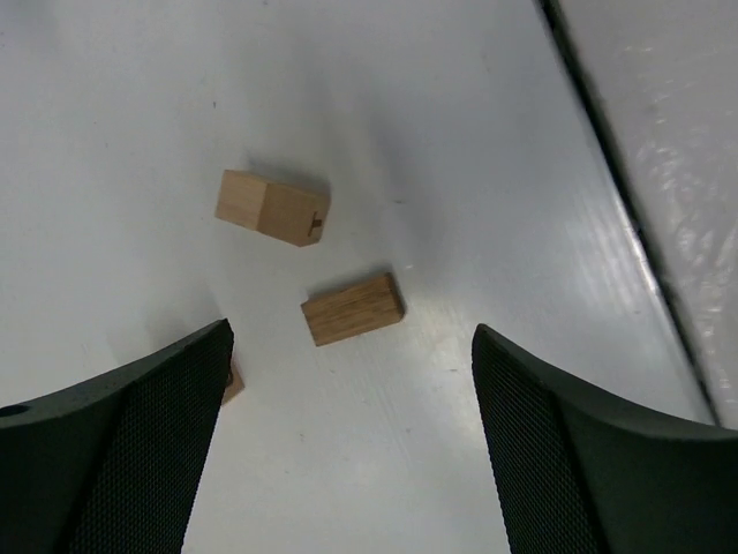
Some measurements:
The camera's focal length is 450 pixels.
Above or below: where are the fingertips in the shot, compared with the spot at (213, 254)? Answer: below
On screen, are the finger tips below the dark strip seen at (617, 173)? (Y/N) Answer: Y
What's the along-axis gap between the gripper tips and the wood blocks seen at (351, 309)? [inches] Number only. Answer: 3.2
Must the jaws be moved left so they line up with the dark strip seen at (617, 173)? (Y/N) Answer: N
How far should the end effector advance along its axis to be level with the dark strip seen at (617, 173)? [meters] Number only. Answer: 0.118
